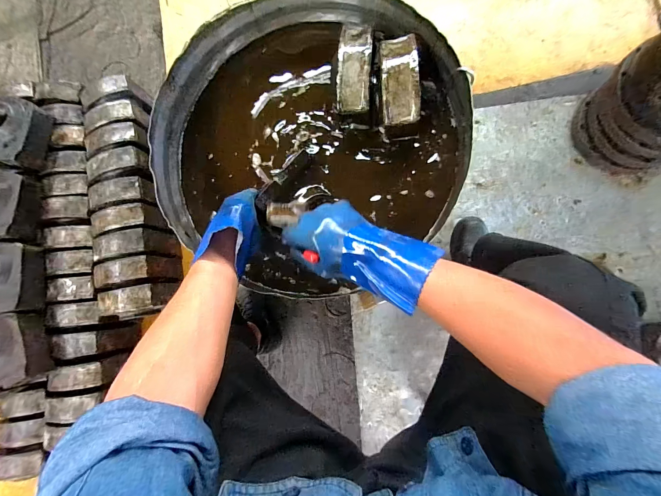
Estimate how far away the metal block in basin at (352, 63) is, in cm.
52.3
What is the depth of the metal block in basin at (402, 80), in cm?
50.2
